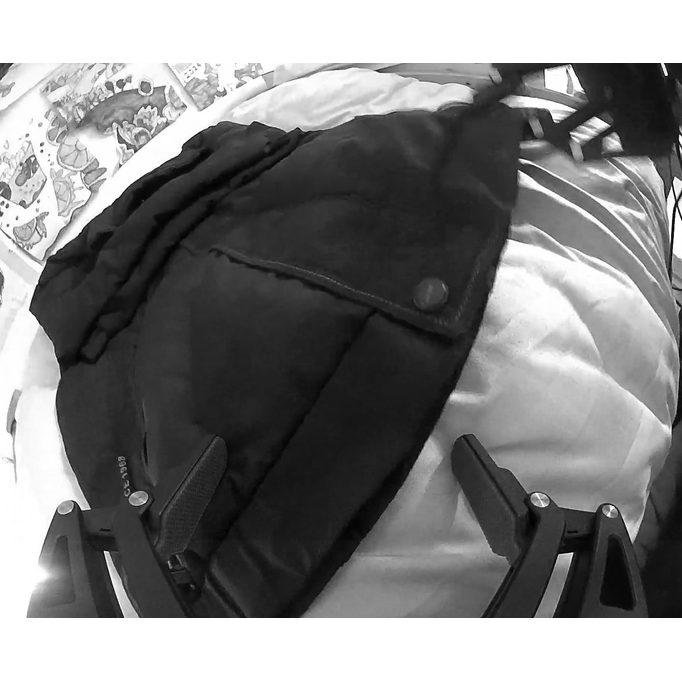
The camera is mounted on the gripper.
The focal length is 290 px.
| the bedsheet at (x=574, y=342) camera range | 4.4 in |
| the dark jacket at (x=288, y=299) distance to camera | 5.1 in |
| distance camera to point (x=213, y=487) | 3.6 in |
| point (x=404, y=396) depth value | 4.1 in |
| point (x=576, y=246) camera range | 5.6 in |
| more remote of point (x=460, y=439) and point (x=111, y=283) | Point (x=111, y=283) |
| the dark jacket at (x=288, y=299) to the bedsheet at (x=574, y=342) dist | 5.6 in |
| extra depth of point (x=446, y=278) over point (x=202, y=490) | 1.3 in |
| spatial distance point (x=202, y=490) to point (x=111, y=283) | 12.1 in |
